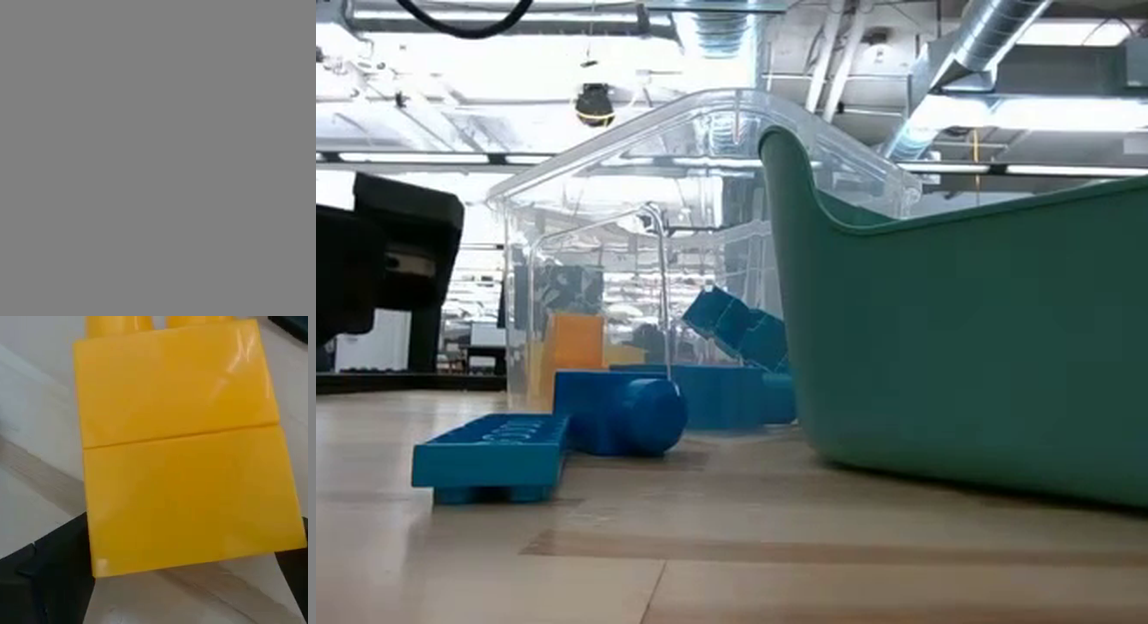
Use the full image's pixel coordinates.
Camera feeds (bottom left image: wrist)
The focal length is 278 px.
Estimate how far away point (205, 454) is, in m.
0.083
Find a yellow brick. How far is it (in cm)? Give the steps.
Position in the image: (186, 454)
Endpoints: (83, 448), (279, 420)
Span in the image = √((279 - 83)² + (448 - 420)²) = 198 px
True span ≈ 6.1 cm
Distance from the camera = focal length × true span / span in the image = 278 × 6.1 / 198 = 8.6 cm
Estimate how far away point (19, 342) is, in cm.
12.3
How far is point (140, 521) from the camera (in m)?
0.080
